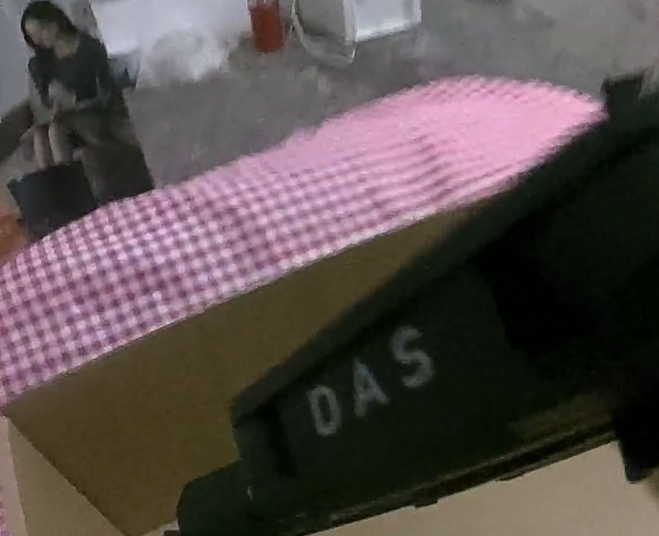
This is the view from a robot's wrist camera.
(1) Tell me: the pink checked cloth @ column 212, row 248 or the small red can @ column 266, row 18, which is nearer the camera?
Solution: the pink checked cloth
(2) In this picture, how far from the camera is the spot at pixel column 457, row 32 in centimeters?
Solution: 170.2 cm
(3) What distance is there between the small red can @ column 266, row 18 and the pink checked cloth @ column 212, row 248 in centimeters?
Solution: 141.6 cm
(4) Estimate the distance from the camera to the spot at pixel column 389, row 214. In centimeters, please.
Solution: 38.8 cm
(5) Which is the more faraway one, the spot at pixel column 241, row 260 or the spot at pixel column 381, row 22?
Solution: the spot at pixel column 381, row 22
